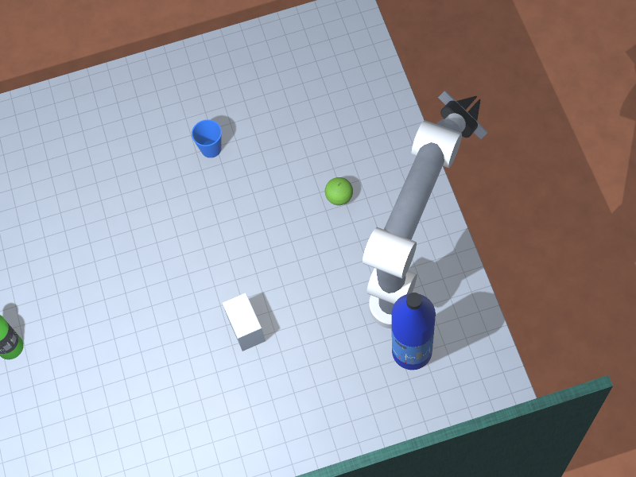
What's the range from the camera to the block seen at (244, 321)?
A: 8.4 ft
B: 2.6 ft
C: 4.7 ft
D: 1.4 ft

A: 8.4 ft

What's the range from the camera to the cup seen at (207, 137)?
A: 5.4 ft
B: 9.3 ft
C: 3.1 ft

B: 9.3 ft

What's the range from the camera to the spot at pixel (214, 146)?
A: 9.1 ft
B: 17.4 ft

A: 9.1 ft

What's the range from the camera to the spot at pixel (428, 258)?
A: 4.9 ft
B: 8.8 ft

B: 8.8 ft

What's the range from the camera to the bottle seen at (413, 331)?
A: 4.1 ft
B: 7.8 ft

B: 7.8 ft

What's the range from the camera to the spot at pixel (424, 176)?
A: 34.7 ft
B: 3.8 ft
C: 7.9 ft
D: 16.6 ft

C: 7.9 ft

